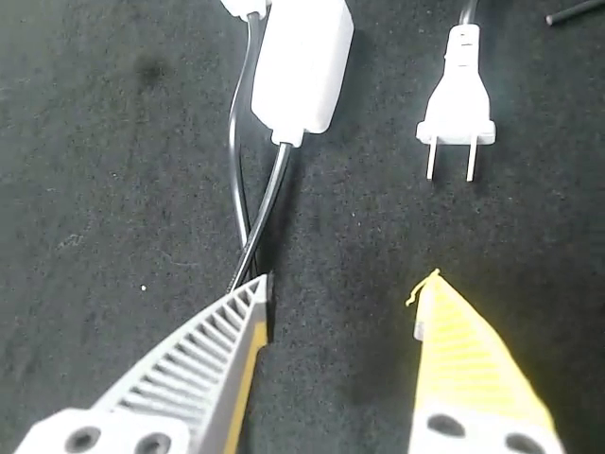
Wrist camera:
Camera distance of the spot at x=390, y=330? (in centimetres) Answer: About 14.6 centimetres from the camera.
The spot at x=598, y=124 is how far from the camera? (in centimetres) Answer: It's 13.9 centimetres away.
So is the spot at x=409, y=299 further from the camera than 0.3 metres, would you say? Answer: nope
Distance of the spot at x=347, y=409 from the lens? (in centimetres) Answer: Estimated at 14.5 centimetres.
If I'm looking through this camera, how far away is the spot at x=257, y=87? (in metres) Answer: Maybe 0.168 metres.
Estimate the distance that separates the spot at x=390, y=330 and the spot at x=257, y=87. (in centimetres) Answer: Around 10.3 centimetres, point to point.
